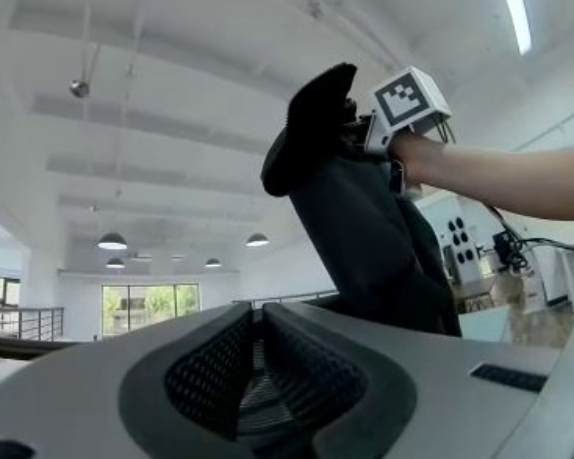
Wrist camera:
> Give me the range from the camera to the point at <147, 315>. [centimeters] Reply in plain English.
The depth of the point at <147, 315> is 633.4 cm.
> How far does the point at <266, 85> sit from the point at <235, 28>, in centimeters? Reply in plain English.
The point at <266, 85> lies at a distance from the point at <235, 28> of about 86.1 cm.
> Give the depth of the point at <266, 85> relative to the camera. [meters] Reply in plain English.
In this image, the depth of the point at <266, 85> is roughly 2.649 m.
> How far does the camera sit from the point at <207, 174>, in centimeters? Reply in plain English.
The camera sees the point at <207, 174> at a depth of 477.4 cm.
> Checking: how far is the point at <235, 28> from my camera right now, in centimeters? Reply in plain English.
Along the camera's viewing axis, the point at <235, 28> is 185.6 cm out.
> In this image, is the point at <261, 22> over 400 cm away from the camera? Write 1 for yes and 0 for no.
0
